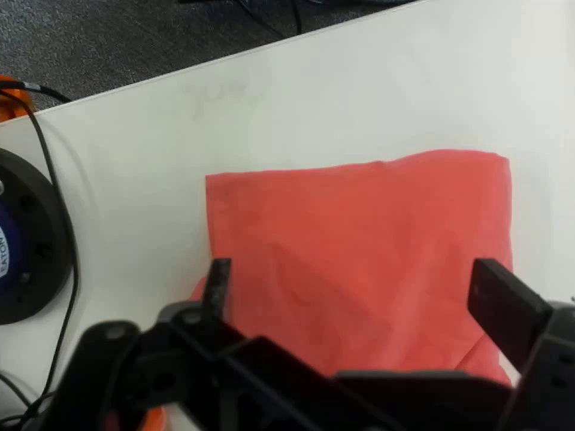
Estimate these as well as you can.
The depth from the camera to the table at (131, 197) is 36.3 cm.
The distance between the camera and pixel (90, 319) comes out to 38.9 cm.
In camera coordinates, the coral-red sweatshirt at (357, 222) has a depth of 34.3 cm.
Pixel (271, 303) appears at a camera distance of 34.7 cm.
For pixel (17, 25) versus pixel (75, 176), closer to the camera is pixel (75, 176).
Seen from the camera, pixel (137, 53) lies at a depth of 105.3 cm.
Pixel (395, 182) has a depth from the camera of 34.1 cm.
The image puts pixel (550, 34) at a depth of 33.6 cm.
